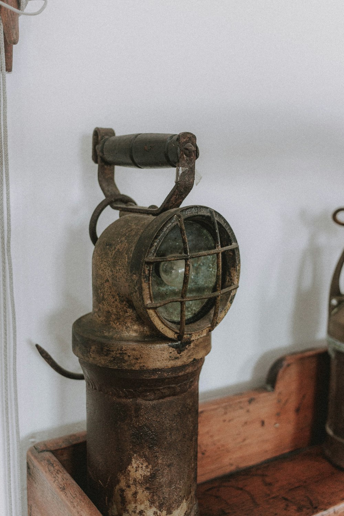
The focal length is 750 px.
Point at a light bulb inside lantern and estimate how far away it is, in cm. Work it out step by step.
Location: (173, 272)
Edge pixels: (160, 275), (192, 268)
Apparent span = √((192 − 160)² + (275 − 268)²) = 33 px
Actual span ≈ 2.9 cm
Depth = focal length × actual span / apparent span = 750 × 2.9 / 33 = 65.9 cm
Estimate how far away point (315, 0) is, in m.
0.935
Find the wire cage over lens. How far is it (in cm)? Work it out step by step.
Location: (187, 254)
Edge pixels: (181, 340), (206, 208)
Apparent span = √((206 − 181)² + (340 − 208)²) = 134 px
Actual span ≈ 12.1 cm
Depth = focal length × actual span / apparent span = 750 × 12.1 / 134 = 67.7 cm
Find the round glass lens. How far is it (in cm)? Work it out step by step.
Location: (176, 269)
Edge pixels: (174, 322), (194, 222)
Apparent span = √((194 − 174)² + (322 − 222)²) = 102 px
Actual span ≈ 9.5 cm
Depth = focal length × actual span / apparent span = 750 × 9.5 / 102 = 69.9 cm
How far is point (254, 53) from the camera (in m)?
0.903
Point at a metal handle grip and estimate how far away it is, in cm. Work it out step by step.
Location: (141, 150)
Edge pixels: (96, 149), (198, 151)
Apparent span = √((198 − 96)² + (151 − 149)²) = 102 px
Actual span ≈ 9.6 cm
Depth = focal length × actual span / apparent span = 750 × 9.6 / 102 = 70.6 cm
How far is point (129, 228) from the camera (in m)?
0.696
